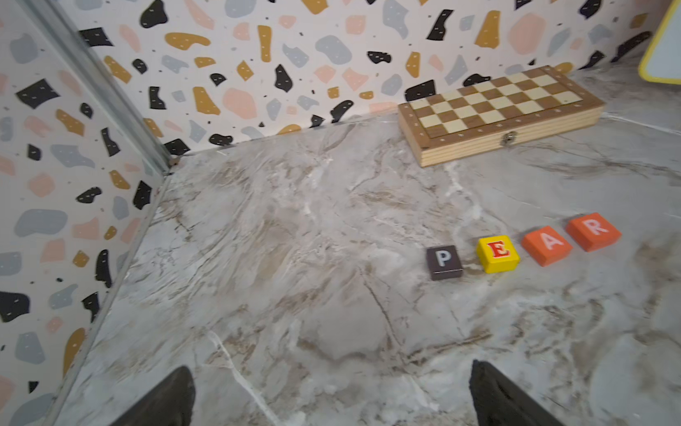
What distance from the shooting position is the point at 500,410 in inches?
3.00

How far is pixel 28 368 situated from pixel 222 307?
241mm

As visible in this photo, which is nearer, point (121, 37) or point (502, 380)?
point (502, 380)

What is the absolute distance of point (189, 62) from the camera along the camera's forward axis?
46.1cm

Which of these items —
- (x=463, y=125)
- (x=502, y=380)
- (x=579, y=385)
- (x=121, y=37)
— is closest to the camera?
(x=502, y=380)

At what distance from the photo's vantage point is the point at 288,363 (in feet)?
0.86

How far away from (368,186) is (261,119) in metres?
0.28

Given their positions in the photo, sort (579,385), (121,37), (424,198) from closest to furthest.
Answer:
(579,385) < (424,198) < (121,37)

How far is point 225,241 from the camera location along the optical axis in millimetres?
376

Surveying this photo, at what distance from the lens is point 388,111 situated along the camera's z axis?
50.5 centimetres

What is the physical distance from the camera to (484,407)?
0.278 feet

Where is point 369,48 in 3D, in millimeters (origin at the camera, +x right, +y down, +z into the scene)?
(47, -255, 470)

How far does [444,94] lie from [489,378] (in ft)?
1.47

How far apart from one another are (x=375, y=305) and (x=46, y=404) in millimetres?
412

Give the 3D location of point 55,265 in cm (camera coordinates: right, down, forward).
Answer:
(-38.0, 6.5, 36.0)

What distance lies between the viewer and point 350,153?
0.45 metres

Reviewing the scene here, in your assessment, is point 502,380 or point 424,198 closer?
point 502,380

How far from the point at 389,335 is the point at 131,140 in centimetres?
55.5

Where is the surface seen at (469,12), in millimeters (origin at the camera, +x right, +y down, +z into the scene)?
(200, -292, 445)

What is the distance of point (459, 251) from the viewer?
30.8cm

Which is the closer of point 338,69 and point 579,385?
point 579,385

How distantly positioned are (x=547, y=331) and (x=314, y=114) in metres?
0.47

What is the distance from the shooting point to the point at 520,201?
1.098ft
